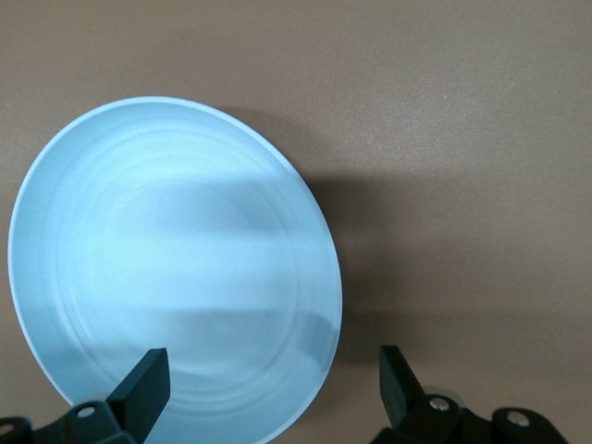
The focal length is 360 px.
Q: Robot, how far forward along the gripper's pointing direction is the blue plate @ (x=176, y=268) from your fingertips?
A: The approach depth from the fingertips to the blue plate @ (x=176, y=268) is about 52 millimetres.
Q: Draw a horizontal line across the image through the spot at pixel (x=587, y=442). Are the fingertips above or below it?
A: The fingertips appear above the spot at pixel (x=587, y=442) in the image.
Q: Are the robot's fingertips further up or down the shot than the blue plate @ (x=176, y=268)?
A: The robot's fingertips are further down in the shot.
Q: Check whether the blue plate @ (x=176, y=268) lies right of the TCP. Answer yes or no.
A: No
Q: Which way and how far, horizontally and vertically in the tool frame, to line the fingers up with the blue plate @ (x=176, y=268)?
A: To center the blue plate @ (x=176, y=268) on the tool axis, the gripper moves 61 millimetres to the left and 27 millimetres up.
